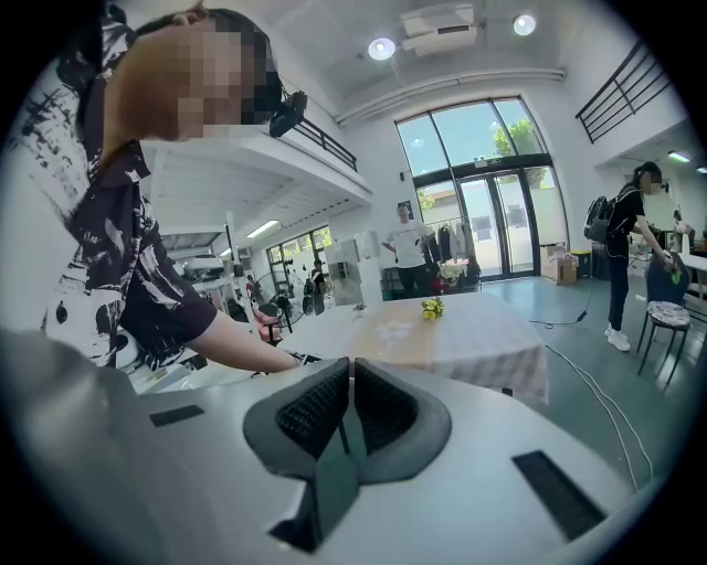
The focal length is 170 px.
Depth reading at the spot at (466, 138)?
A. 9.0 feet B. 15.6 feet C. 26.9 feet D. 46.4 feet
A. 9.0 feet
In three-dimensional space, how far apart are the spot at (325, 139) and the spot at (249, 247)?
A. 25.7 feet B. 46.7 feet C. 14.1 feet D. 85.0 feet
C. 14.1 feet
The spot at (331, 213) is how far from the camera?
A. 14.5 feet B. 9.8 feet C. 6.6 feet D. 4.5 feet
A. 14.5 feet
What distance is there between the spot at (331, 213) and the spot at (423, 201)?
A. 16.0 feet B. 3.9 feet C. 32.5 feet D. 7.9 feet
D. 7.9 feet
